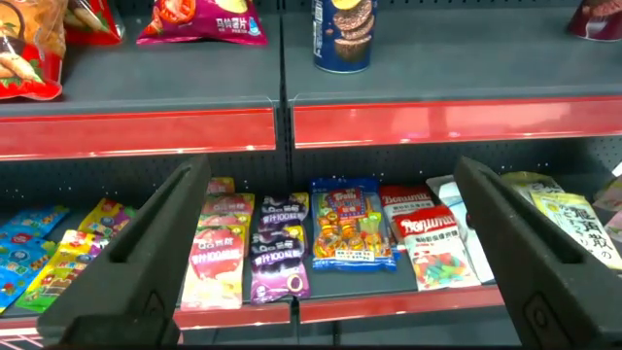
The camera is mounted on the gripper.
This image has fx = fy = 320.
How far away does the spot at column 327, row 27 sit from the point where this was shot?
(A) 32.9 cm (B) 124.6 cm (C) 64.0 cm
A
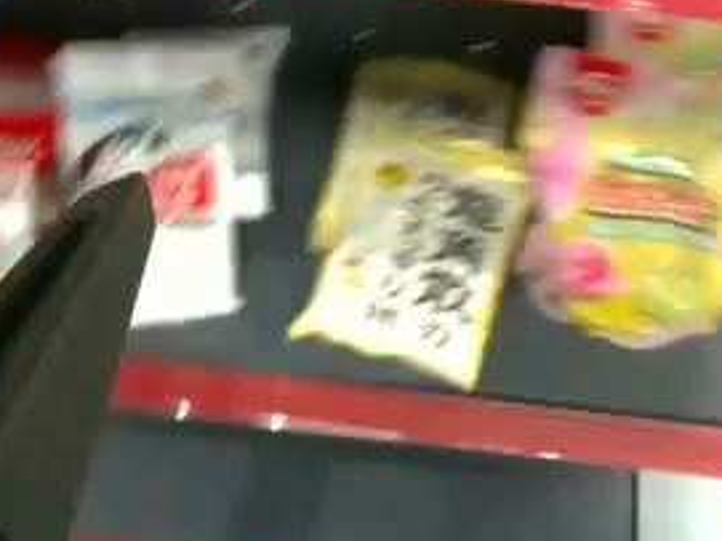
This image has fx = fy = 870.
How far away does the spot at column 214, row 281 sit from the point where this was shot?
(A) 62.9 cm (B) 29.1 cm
A
